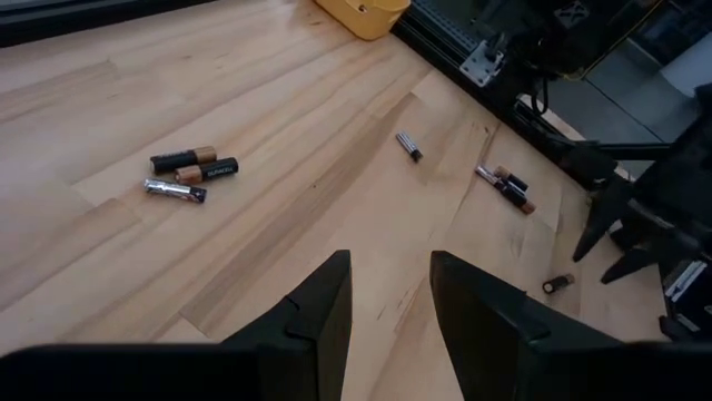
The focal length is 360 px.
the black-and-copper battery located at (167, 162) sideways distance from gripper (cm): left: 15.7
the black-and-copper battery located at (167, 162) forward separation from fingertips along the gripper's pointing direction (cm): 17.2
